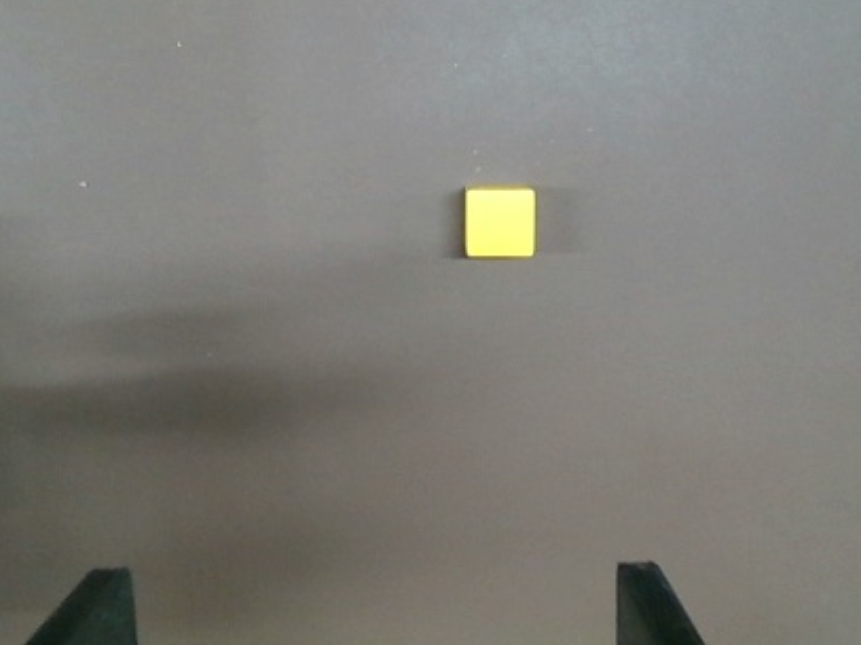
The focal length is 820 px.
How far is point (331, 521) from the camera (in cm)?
70.7
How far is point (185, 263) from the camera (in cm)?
67.2
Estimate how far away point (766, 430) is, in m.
0.681
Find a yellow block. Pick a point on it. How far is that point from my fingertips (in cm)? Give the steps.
Where the fingertips would meet: at (376, 578), depth ≈ 16.4 cm
Yellow block: at (498, 212), depth ≈ 62.1 cm
Forward = object depth - fingertip depth = 62.1 - 16.4 = 45.7 cm
Right of the fingertips ≈ 6.2 cm
Down from the fingertips ≈ -11.1 cm
Total distance = √(forward² + right² + down²) = √(45.7² + 6.2² + (-11.1)²) = 47.4 cm
